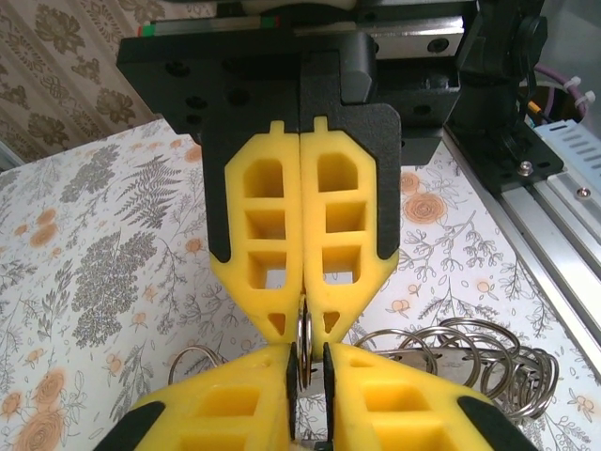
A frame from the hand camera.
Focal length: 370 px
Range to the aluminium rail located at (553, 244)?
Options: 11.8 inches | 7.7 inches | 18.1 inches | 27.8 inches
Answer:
11.8 inches
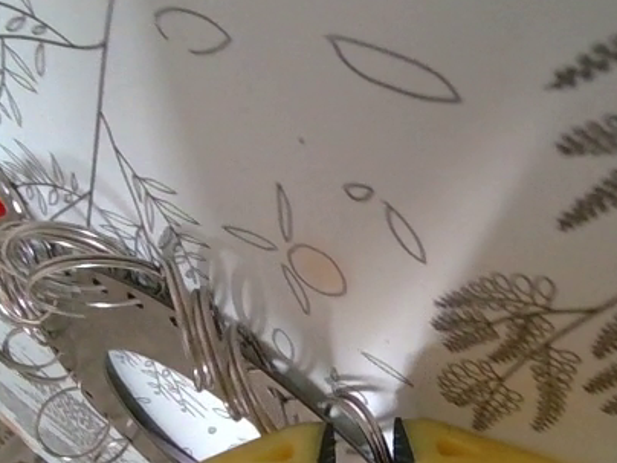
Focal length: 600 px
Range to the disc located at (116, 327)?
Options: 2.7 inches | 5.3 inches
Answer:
5.3 inches
